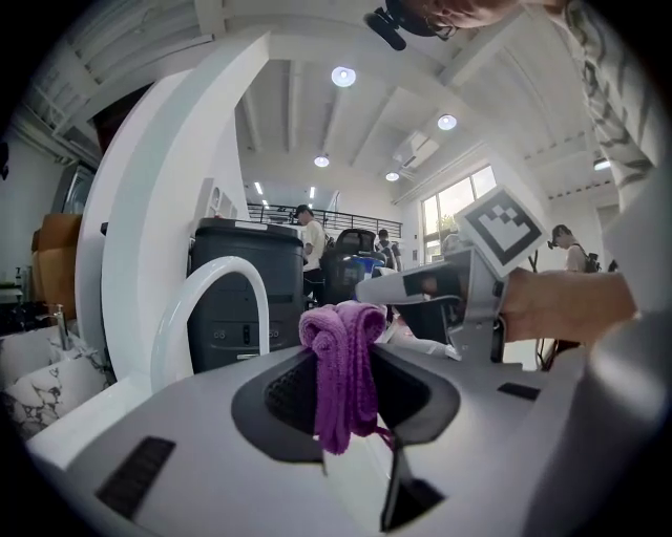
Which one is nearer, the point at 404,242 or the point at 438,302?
the point at 438,302

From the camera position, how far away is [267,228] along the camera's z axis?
611 mm

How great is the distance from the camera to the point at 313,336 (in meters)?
0.098

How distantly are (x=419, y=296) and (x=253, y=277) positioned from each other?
0.188 meters

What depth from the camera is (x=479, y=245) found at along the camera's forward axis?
9.7 centimetres

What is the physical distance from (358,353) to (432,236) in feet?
21.302

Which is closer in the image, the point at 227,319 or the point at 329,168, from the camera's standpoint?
the point at 227,319

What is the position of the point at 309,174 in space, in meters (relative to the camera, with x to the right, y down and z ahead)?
(-1.089, -3.461, 5.402)

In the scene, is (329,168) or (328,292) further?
(329,168)

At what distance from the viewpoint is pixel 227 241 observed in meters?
0.584

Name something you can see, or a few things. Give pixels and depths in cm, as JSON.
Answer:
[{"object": "cloth", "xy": [342, 370], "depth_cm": 8.8}]

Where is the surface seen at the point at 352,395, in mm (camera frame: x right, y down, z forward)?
(9, 81, 83)

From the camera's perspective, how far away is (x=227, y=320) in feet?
1.862

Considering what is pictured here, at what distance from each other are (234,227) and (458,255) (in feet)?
2.247

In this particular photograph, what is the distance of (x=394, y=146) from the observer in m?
4.507

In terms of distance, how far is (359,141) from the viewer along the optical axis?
4609 millimetres

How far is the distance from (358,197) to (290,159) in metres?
2.984

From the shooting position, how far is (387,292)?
15.1 cm
